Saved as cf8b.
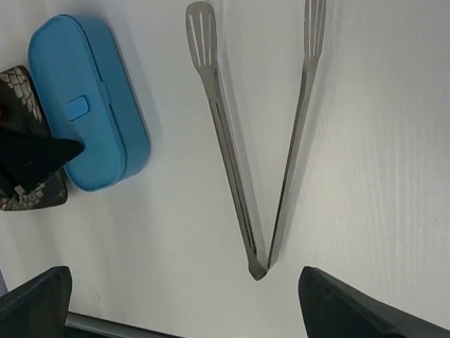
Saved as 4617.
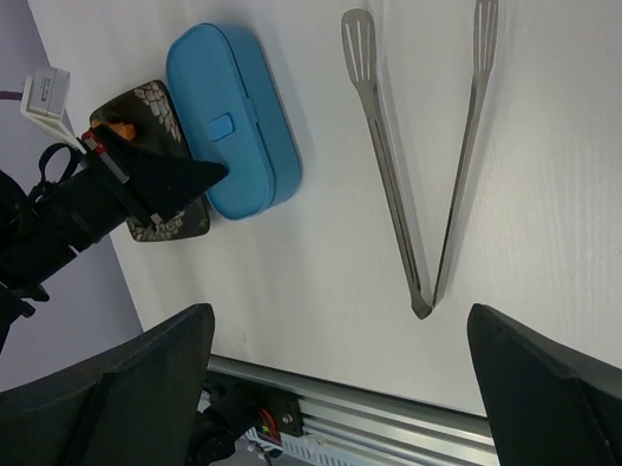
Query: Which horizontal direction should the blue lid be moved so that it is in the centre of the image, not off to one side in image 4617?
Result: right
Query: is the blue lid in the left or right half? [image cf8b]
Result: left
